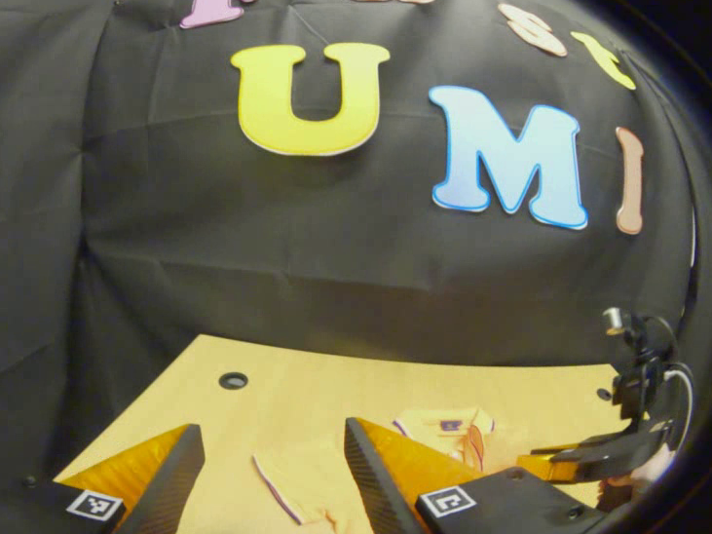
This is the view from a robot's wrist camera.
- At which pixel can you see the shirt, and how far away, in mm? If it isn't there, say 'absent'.
- (321, 497), 300 millimetres
- The spot at (85, 361) farther than the sleeve located at (282, 483) by? If it isn't there, say 'absent'.
- 355 millimetres.
- What depth would a depth sensor at the camera report for the spot at (513, 407)?
- 523 millimetres.
- Find the tabletop and give the pixel. If it isn't there, say 'absent'.
- (273, 396)
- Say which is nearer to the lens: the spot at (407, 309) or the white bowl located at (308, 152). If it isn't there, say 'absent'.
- absent
- The spot at (404, 441) nearer to the lens than the spot at (489, 250)? Reply YES or NO.
- YES.
